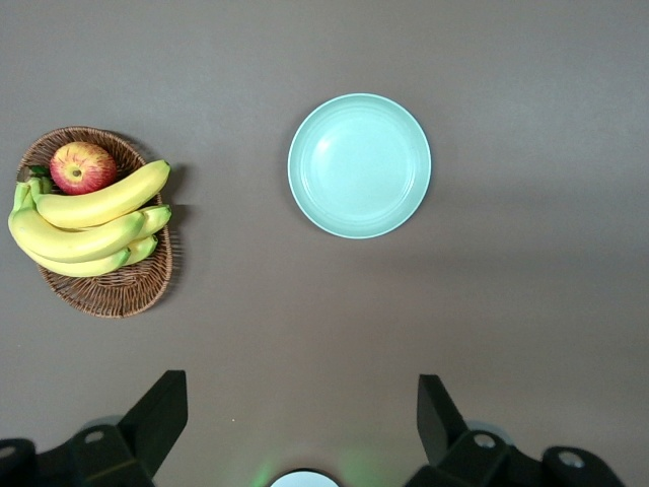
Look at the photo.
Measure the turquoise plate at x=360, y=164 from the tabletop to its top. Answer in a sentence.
Its top is 2.0 centimeters up.
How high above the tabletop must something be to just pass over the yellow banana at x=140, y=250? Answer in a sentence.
Its top is 6.1 centimeters up.
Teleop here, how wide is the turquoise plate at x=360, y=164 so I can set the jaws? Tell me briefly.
Around 19.8 centimeters, I'd say.
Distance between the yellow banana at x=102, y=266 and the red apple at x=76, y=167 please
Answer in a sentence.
That's roughly 13.1 centimeters.
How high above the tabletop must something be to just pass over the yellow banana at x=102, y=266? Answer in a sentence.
It reaches 9.6 centimeters.
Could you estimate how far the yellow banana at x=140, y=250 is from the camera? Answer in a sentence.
I'd say 54.7 centimeters.
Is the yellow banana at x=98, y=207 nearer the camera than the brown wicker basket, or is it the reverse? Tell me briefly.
The yellow banana, I think.
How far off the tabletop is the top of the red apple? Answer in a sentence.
Its top is 7.7 centimeters up.
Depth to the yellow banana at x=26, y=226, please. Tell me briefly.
About 49.8 centimeters.
